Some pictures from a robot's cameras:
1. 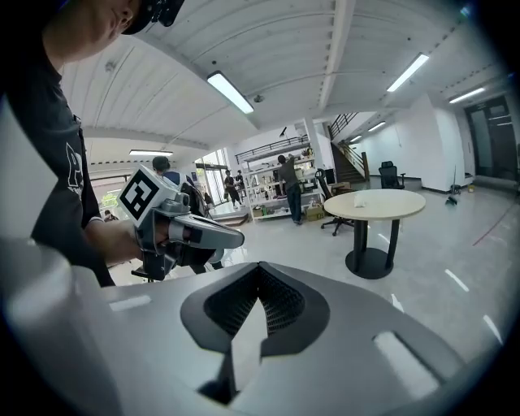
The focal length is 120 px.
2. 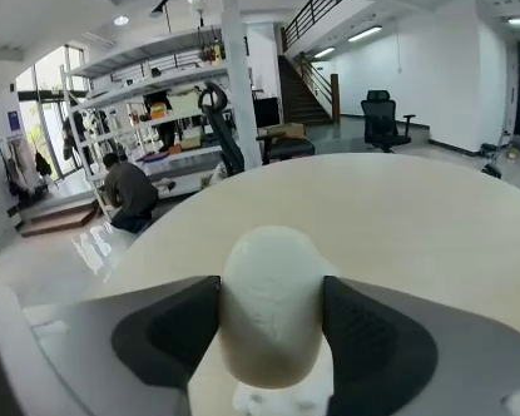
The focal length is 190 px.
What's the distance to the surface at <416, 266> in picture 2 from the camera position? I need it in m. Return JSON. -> {"answer_m": 0.20}
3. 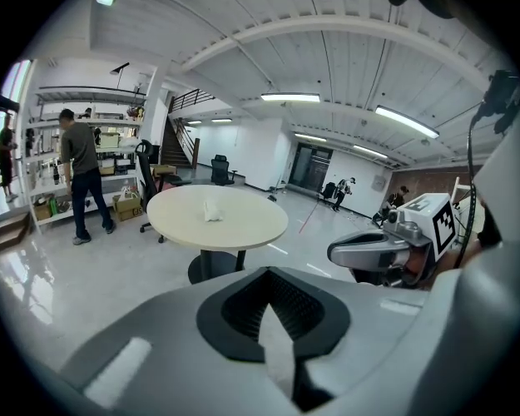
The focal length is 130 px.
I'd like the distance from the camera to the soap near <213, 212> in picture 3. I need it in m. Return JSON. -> {"answer_m": 0.65}
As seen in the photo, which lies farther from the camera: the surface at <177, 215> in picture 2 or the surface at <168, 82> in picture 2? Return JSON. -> {"answer": "surface at <168, 82> in picture 2"}
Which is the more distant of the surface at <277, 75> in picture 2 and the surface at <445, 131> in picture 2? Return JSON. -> {"answer": "surface at <277, 75> in picture 2"}
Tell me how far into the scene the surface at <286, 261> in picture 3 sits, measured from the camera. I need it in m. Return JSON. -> {"answer_m": 1.55}
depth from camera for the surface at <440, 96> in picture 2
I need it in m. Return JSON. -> {"answer_m": 2.40}
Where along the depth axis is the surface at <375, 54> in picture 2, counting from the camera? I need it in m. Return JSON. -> {"answer_m": 3.47}
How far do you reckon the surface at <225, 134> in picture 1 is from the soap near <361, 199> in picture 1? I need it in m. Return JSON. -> {"answer_m": 4.08}
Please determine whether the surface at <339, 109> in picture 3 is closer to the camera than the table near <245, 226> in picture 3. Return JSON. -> {"answer": false}
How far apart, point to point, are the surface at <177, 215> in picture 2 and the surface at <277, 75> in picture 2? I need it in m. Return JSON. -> {"answer_m": 4.49}
